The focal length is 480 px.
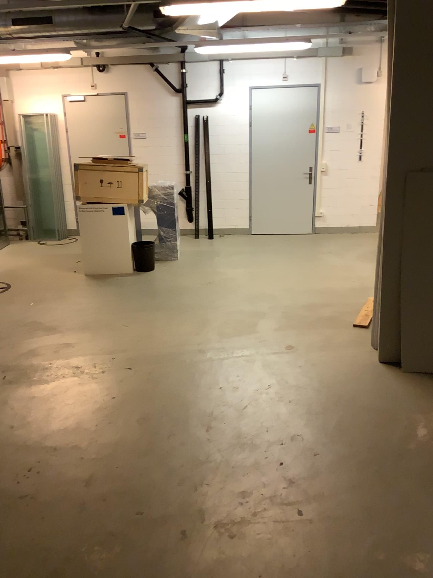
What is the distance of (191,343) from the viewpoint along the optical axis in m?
3.96

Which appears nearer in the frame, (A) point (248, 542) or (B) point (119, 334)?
(A) point (248, 542)

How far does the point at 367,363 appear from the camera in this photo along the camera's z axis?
3492 mm

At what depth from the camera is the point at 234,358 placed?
12.0 feet

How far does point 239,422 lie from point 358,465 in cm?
73

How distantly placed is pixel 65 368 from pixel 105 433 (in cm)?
96

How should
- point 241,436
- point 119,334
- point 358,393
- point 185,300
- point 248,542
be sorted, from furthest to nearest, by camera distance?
point 185,300
point 119,334
point 358,393
point 241,436
point 248,542

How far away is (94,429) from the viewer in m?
2.82

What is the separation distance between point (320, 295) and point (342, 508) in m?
2.95

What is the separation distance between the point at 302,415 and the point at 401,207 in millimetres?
1612

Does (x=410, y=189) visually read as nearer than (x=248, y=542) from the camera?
No

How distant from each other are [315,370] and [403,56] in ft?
7.21

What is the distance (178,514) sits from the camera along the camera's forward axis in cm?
216

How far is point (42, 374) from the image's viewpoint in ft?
11.4

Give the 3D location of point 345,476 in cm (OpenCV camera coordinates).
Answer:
(64, 95, 236)

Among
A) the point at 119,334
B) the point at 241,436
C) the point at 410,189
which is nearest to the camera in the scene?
the point at 241,436

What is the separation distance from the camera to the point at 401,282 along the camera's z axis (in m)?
3.40

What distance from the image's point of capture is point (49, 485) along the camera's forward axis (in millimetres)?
2377

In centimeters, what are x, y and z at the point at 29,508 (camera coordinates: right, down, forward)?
(-87, 105, 223)

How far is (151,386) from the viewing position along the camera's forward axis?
10.8ft

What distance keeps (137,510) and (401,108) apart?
9.57ft

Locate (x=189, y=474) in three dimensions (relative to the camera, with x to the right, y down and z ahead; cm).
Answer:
(-13, 97, 242)

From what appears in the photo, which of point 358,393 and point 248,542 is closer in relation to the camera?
point 248,542
